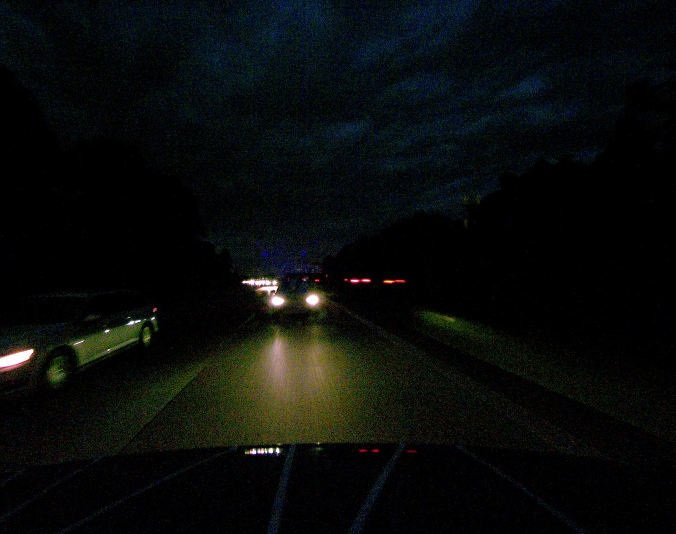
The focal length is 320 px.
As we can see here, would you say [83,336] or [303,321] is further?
[303,321]

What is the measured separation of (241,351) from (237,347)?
17.2 inches

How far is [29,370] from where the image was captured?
3742 millimetres

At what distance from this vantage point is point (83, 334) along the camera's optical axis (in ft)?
15.3

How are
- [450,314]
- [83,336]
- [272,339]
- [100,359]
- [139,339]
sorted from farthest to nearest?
[272,339], [450,314], [139,339], [100,359], [83,336]

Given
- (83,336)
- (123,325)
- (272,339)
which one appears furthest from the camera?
(272,339)

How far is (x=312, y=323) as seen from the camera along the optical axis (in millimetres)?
11655

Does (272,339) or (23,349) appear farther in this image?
(272,339)

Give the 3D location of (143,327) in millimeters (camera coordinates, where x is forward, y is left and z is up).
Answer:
(6575, 4253, -1305)

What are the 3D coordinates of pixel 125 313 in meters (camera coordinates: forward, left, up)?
(6.20, 4.42, -0.97)

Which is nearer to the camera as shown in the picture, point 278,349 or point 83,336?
point 83,336

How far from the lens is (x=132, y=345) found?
609cm

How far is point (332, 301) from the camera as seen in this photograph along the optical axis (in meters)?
22.3

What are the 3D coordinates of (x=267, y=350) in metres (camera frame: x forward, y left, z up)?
(7.30, 1.64, -1.93)

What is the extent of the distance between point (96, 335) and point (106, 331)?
1.10 ft

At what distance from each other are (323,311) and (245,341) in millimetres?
7365

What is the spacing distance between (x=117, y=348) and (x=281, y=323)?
6.60 meters

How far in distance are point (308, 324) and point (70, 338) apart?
7.74m

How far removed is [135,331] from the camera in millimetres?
6178

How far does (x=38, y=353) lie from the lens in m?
3.78

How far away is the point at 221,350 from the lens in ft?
24.1

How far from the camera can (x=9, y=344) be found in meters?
3.88

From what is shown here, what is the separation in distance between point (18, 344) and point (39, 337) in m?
0.29
